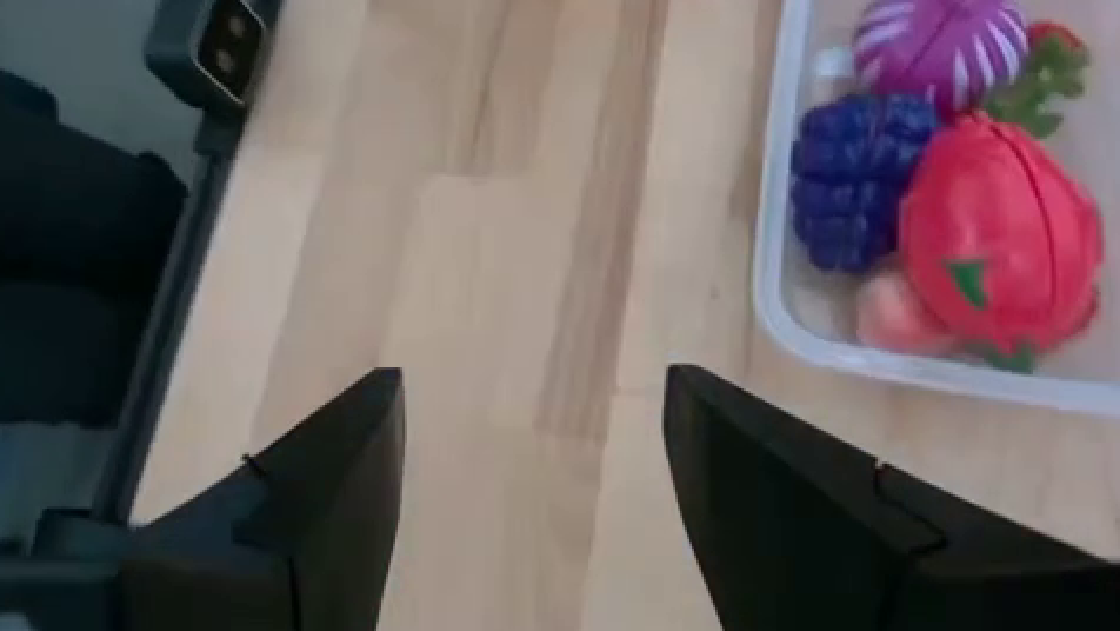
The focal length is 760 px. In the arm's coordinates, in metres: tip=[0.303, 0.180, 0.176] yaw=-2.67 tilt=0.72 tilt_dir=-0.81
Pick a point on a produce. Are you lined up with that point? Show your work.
Produce: at (998, 234)
Going straight down, the gripper lands at: (609, 474)
Gap right in the picture ≈ 0.116 m
Gap up in the picture ≈ 0.060 m
Picture right, in the arm's axes = (cos(yaw), sin(yaw)) = (cos(-2.67), sin(-2.67)) = (-0.891, -0.454)
Picture up, in the arm's axes = (-sin(yaw), cos(yaw)) = (0.454, -0.891)
Move = gap right × picture right + gap up × picture up = 0.116 × (-0.891, -0.454) + 0.060 × (0.454, -0.891) = (-0.076, -0.106) m
Target = tip + move = (0.303, 0.180) + (-0.076, -0.106) = (0.227, 0.074) m
Distance to move = √((-0.076)² + (-0.106)²) = 0.130 m
Lined up (within 0.02 m)? 0.130 ≥ 0.02, so no
